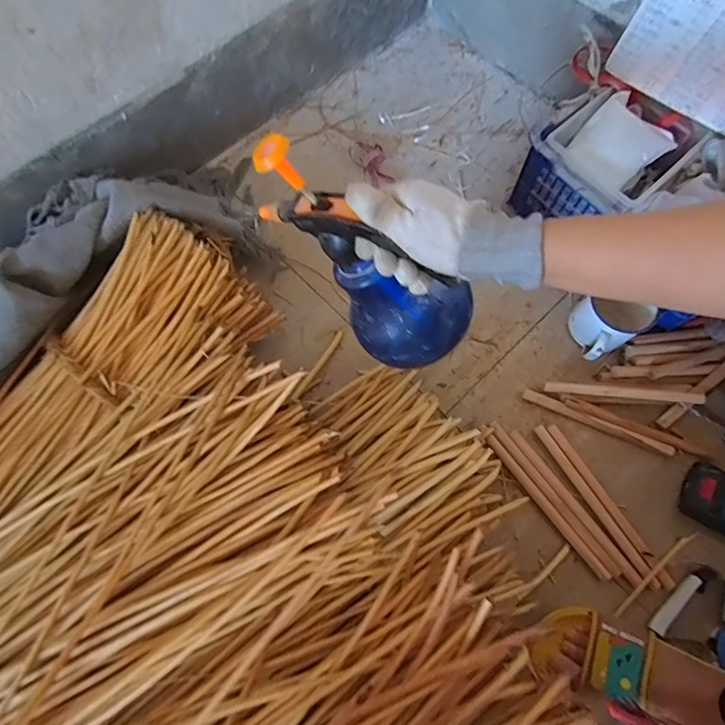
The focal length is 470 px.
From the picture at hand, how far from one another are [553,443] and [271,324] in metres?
0.43

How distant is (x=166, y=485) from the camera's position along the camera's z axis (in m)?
0.51

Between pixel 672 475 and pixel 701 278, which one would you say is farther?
pixel 672 475

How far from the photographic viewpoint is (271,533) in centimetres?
49.9

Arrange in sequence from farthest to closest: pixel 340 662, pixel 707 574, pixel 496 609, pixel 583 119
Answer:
pixel 583 119
pixel 707 574
pixel 496 609
pixel 340 662

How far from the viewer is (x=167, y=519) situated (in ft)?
1.66

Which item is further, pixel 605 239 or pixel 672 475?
pixel 672 475

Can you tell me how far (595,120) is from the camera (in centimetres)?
68.6

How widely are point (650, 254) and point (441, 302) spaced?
199mm

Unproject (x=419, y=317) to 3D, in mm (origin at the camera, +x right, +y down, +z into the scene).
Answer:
(59, -46, 485)

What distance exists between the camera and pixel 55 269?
56.7cm

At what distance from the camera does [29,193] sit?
0.63 metres

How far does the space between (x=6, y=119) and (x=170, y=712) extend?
26.97 inches

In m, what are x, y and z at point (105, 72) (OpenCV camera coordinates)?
(-0.323, -0.366, 0.588)

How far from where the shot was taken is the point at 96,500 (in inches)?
20.85

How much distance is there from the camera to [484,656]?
44.4 cm

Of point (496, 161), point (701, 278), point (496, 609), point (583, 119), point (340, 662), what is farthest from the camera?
point (496, 161)

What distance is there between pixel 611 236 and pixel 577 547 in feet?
1.49

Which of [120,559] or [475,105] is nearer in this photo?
[120,559]

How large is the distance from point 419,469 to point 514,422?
0.658 ft

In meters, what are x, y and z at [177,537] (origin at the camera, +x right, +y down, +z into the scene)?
(-0.203, 0.192, 0.512)

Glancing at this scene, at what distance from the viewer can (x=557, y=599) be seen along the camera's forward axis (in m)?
0.60

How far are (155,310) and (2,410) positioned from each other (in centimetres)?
21.3
